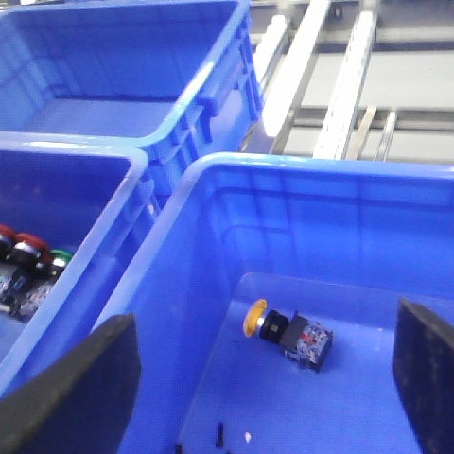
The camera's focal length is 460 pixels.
Is the blue crate seen at <329, 240> located at the right of the gripper, in this picture? (yes/no)
Answer:
Yes
Along the gripper's pointing direction, how far is the fingertip plane from the blue crate seen at <329, 240>?
Answer:
Approx. 300mm.
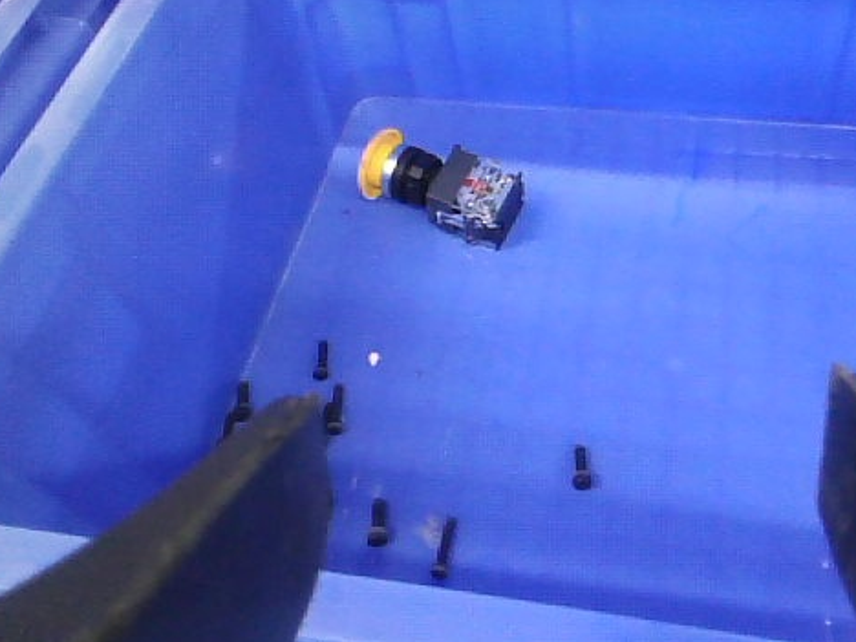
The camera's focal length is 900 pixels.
Is the blue crate seen at <811, 94> located at the right of the gripper, in this picture? (yes/no)
Answer:
Yes
Along the gripper's pointing direction, how far is the fingertip plane from the blue crate seen at <811, 94>?
Answer:
Approx. 366mm.
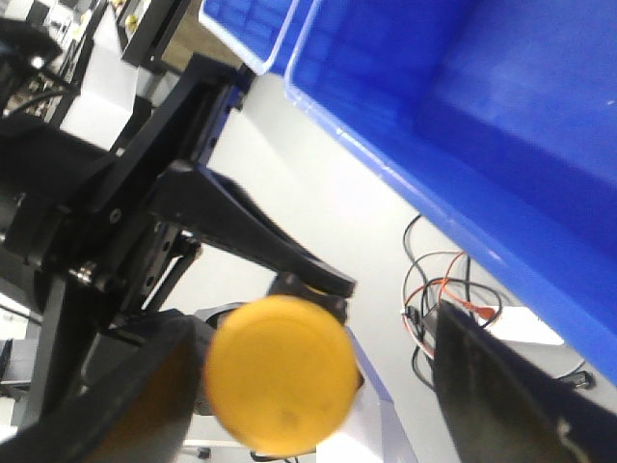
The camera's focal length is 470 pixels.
Is the blue crate seen at <478, 105> located at the right of the gripper, in this picture? (yes/no)
Answer:
Yes
Along the gripper's pointing direction, how far is the fingertip plane from the blue crate seen at <478, 105>?
Answer:
Approx. 381mm.
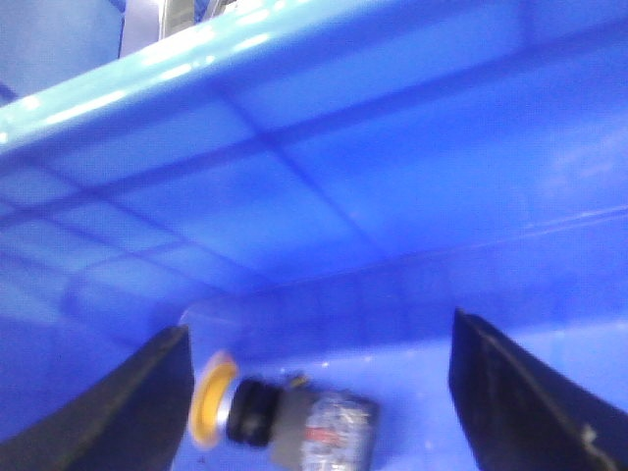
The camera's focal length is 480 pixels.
Along the gripper's pointing direction, how far is the fingertip plane from the blue crate seen at <332, 172>?
Answer:
Approx. 62mm.
